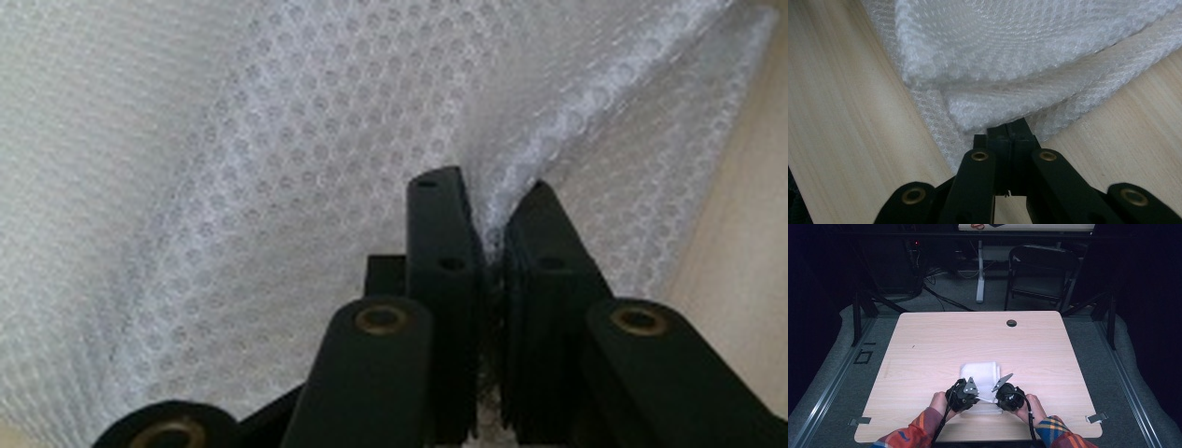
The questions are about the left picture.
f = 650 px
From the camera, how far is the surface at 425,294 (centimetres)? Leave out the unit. 8.2
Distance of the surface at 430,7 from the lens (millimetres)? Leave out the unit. 127
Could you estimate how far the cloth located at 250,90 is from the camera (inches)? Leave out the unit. 5.1
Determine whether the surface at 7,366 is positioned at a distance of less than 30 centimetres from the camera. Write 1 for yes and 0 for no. 1
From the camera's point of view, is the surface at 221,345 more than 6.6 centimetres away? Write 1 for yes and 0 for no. 1
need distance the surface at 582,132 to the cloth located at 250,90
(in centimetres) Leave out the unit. 6.7
